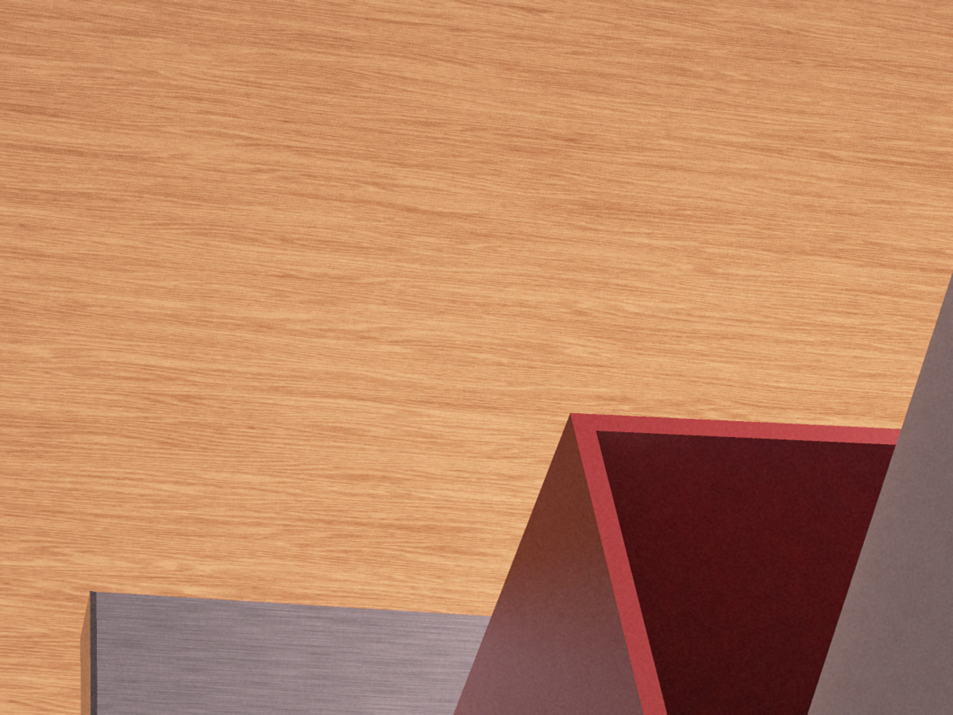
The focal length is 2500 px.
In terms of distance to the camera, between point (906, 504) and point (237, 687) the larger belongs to point (237, 687).
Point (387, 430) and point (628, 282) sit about 345 mm from each other.
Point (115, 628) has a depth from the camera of 850 mm.
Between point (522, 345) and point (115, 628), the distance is 1524 mm.
